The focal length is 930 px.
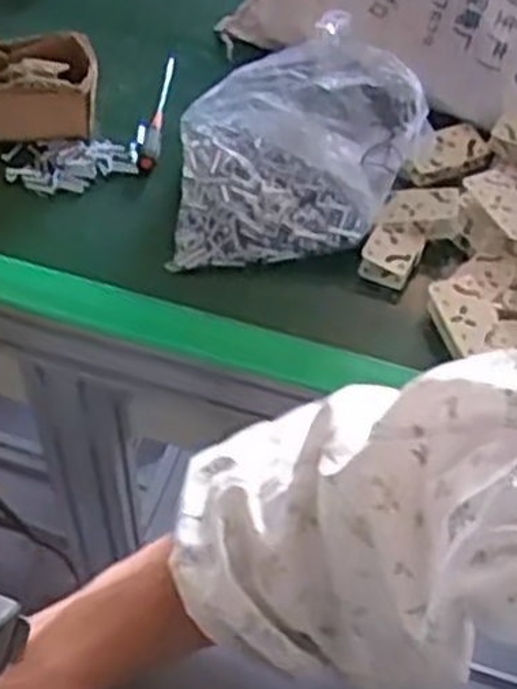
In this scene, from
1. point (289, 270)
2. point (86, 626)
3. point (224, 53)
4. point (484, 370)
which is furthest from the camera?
point (224, 53)

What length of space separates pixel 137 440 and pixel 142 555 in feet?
1.611

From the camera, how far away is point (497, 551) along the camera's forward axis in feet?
1.045

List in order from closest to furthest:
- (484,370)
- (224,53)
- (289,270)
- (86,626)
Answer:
(484,370), (86,626), (289,270), (224,53)

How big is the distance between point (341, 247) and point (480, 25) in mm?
284

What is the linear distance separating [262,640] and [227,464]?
0.082 m

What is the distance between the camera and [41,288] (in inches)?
30.05

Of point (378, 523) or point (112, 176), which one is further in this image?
point (112, 176)

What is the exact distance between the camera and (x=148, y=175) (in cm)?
86.3

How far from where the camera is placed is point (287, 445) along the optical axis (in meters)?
0.428

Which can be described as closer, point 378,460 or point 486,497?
point 486,497

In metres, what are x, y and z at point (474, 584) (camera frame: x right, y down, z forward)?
(0.073, 0.080, 0.321)

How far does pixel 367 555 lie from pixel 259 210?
0.460m

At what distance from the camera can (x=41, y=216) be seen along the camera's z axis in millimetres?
831

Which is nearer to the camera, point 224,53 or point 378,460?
point 378,460

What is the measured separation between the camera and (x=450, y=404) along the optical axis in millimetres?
363

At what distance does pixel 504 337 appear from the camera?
0.728 m

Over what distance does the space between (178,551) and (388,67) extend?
0.512 metres

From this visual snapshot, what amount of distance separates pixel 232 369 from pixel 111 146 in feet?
0.916

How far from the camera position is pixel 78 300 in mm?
758

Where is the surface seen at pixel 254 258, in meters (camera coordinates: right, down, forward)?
(-0.003, -0.073, 0.787)

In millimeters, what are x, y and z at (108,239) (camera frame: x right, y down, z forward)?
(-130, -92, 811)

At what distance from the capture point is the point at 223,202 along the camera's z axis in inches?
31.57
